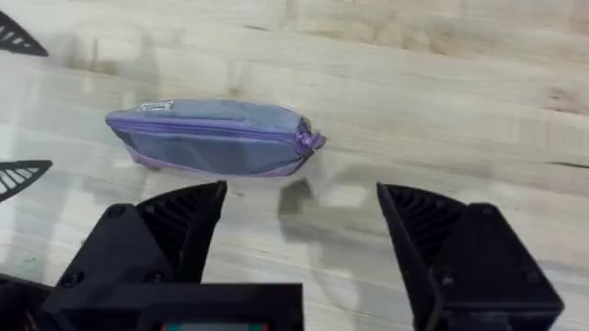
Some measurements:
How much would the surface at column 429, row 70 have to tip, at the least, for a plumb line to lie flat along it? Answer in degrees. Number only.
90
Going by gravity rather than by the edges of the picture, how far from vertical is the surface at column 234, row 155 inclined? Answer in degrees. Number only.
42
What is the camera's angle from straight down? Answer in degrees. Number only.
7
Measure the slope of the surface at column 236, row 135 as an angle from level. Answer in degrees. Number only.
21
